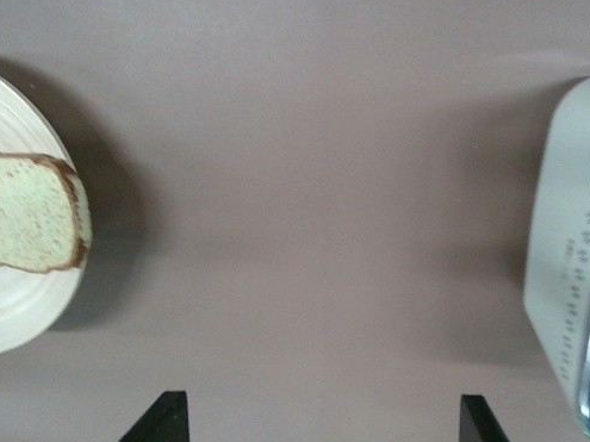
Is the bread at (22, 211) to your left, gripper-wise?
Yes

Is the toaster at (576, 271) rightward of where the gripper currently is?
Yes

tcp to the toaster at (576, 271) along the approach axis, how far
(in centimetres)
~14.9 cm

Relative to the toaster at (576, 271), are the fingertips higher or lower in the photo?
Lower

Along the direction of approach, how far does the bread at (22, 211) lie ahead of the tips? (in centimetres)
~29.6 cm

